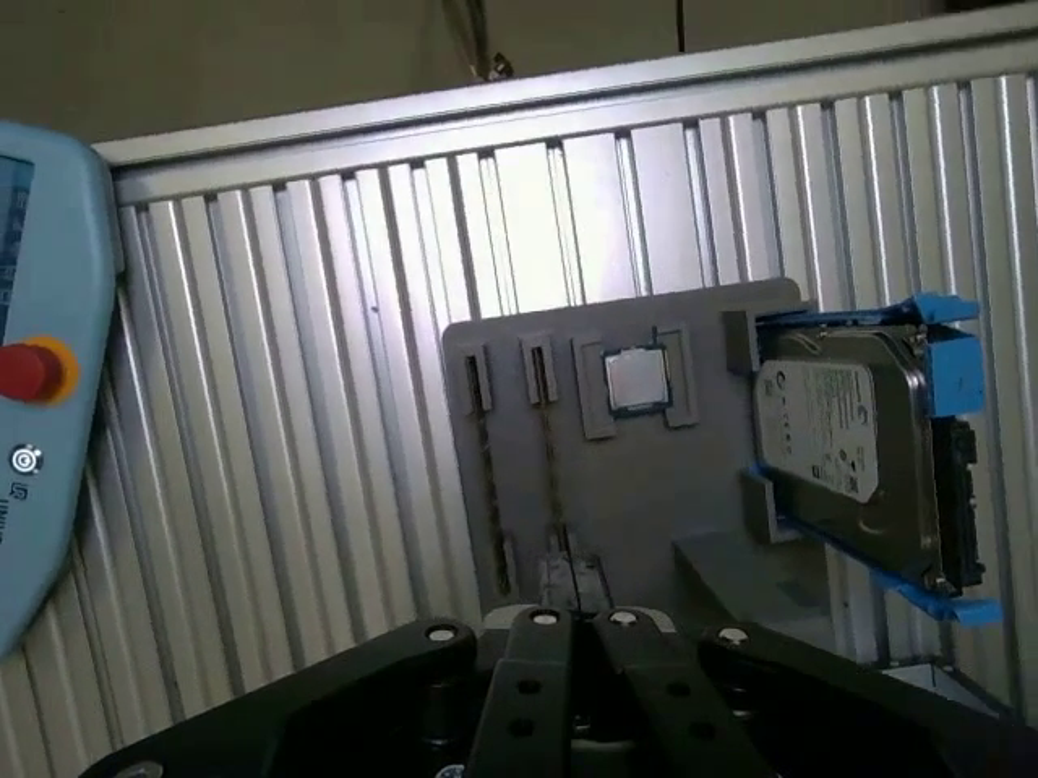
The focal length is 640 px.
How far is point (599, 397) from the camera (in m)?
0.359
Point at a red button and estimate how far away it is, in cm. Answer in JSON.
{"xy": [30, 368], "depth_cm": 31.9}
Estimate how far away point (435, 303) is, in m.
0.370
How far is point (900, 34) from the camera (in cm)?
35.7
